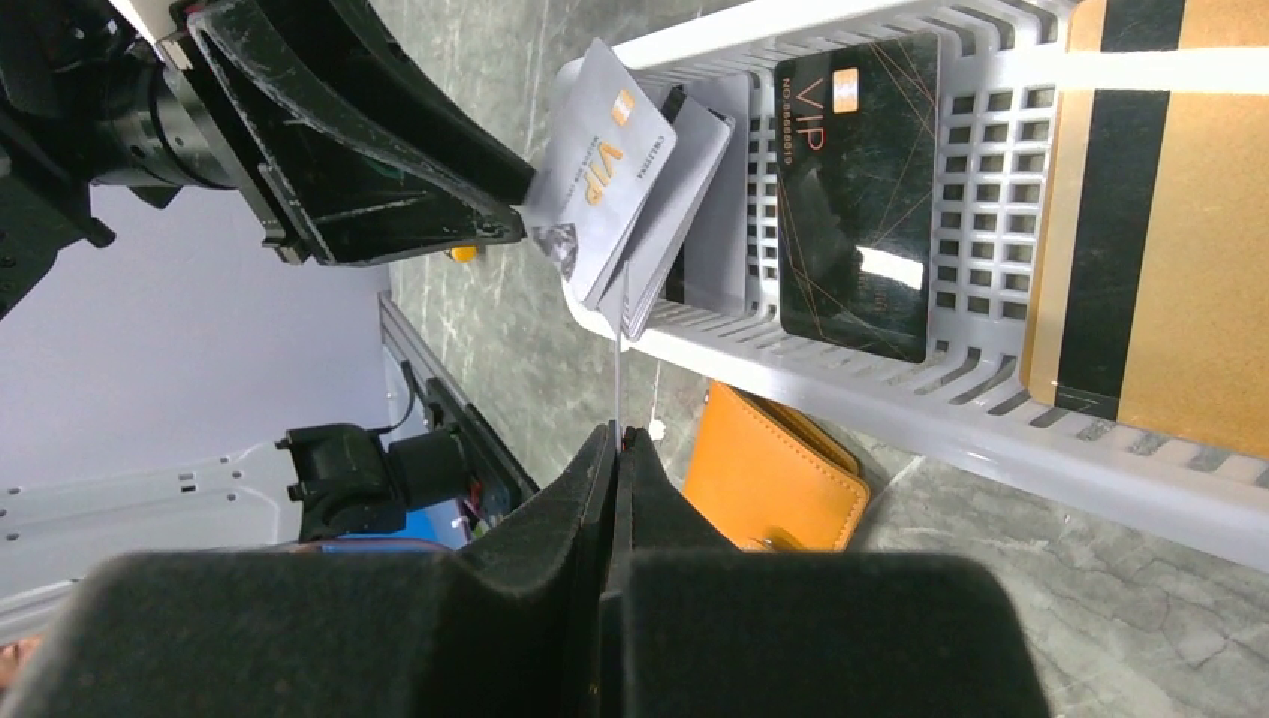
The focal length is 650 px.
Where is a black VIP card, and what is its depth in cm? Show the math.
Location: (856, 93)
Edges: (848, 345), (858, 46)
Size in the image = √((858 - 848)² + (345 - 46)²) = 299 px
Physical size ≈ 8.4 cm
Distance = focal length × physical size / size in the image = 650 × 8.4 / 299 = 18.3 cm
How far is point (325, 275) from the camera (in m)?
0.734
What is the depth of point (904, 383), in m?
0.172
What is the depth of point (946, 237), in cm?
17.2
